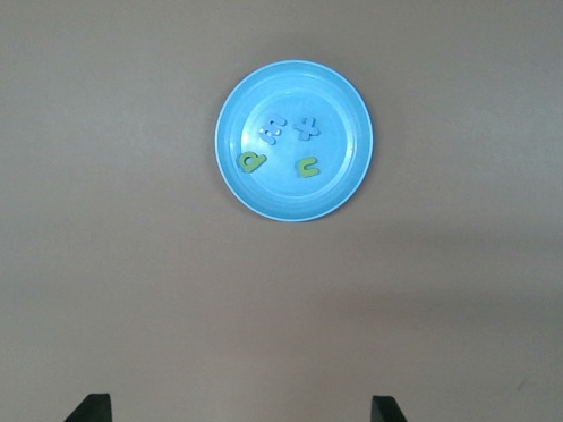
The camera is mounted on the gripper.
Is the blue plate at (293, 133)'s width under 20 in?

Yes

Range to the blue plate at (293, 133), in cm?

57.3 cm

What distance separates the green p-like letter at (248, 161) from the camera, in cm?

58.1 cm

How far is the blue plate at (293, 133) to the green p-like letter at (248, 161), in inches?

2.7 in

